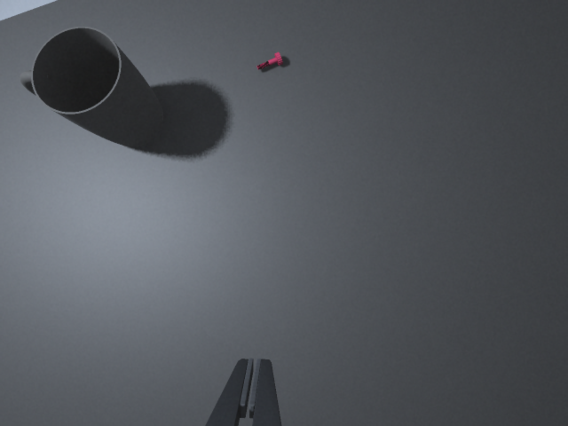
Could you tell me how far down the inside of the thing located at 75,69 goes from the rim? 0.092 m
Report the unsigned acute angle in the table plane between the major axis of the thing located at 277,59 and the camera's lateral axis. 23°
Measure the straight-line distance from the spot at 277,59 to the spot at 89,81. 0.181 m
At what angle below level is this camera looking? 80°
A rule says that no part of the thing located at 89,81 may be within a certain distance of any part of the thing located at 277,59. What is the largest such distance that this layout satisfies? 0.105 m
